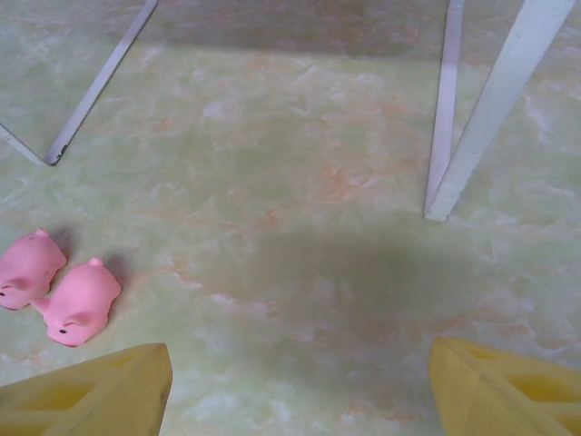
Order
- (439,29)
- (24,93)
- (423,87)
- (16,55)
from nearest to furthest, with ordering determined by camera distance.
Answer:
1. (423,87)
2. (439,29)
3. (24,93)
4. (16,55)

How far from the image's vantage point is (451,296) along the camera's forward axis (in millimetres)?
193

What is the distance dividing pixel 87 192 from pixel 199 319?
13.2 cm

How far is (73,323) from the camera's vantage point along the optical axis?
0.612 ft

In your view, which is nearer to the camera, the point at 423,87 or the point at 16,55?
the point at 423,87

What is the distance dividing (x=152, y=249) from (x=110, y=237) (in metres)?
0.033

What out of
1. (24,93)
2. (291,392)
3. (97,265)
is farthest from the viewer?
(24,93)

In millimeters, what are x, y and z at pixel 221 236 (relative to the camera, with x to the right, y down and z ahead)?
(-46, 11, 226)

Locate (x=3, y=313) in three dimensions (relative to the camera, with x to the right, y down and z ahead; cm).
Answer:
(-18.1, 5.9, 21.9)

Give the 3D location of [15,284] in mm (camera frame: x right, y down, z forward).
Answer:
(-161, 38, 204)

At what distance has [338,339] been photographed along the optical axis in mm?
190

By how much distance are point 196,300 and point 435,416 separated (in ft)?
0.459

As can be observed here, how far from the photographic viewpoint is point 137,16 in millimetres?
339

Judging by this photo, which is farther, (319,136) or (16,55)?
(16,55)

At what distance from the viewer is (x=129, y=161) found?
10.32 inches

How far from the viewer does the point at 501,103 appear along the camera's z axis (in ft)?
0.401

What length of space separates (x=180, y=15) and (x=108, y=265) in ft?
0.819

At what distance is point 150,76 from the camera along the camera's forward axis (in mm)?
302

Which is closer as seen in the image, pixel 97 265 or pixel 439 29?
pixel 97 265

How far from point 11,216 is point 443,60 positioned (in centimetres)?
34.0

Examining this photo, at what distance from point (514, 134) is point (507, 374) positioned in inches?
8.39

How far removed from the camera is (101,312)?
0.650 ft

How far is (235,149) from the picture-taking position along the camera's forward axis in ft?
0.838
